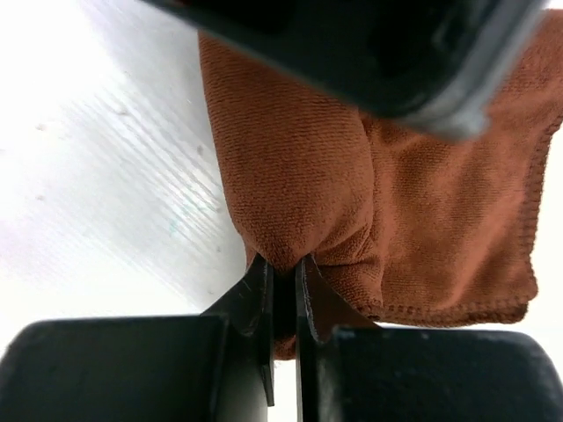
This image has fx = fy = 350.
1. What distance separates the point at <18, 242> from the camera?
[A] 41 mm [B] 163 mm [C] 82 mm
[B]
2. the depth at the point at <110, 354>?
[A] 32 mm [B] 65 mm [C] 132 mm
[A]
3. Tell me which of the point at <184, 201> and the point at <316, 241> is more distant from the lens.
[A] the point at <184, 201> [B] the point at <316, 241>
[A]
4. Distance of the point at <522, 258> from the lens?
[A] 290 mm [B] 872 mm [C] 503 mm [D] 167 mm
[D]
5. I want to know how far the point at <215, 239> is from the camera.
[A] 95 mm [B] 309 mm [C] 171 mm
[C]
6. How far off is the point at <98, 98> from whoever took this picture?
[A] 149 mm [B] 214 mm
[A]
